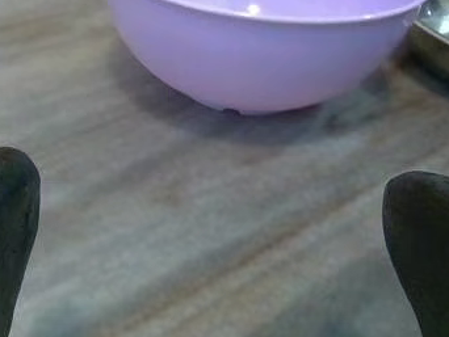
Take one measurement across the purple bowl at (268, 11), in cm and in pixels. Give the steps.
True size ≈ 11.3 cm
Opposite edges: (112, 11), (418, 11)
Size in the image = 418 - 112 = 306 px
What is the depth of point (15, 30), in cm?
29.4
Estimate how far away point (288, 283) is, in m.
0.16
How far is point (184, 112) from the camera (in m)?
0.23
